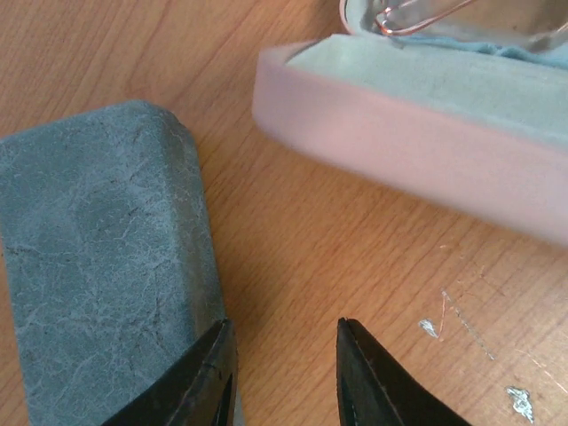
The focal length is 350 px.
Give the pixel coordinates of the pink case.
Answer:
[427, 132]

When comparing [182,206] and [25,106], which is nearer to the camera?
[182,206]

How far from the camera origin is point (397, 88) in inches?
4.63

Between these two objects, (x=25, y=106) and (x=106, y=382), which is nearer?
(x=106, y=382)

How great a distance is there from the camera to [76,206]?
11.1 cm

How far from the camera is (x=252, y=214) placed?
0.444ft

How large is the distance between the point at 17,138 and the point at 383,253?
0.132 m

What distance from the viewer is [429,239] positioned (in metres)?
0.123

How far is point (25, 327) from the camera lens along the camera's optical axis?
0.115 meters

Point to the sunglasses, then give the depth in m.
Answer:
(417, 19), 0.122 m

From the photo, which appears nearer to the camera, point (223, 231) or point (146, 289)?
point (146, 289)

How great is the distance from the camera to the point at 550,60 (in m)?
0.113

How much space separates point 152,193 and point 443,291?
104mm

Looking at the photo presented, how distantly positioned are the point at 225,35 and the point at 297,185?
0.066 metres

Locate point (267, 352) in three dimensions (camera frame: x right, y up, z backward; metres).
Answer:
(-0.005, -0.054, -0.135)

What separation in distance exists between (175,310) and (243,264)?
0.122ft

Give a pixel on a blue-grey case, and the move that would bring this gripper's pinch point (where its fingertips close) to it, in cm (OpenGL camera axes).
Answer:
(98, 266), offset (-5.9, 1.8, -1.5)

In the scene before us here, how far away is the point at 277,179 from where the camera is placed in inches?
5.24

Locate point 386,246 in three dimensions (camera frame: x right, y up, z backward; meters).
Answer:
(0.038, -0.012, -0.126)

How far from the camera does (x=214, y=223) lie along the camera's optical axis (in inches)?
5.45
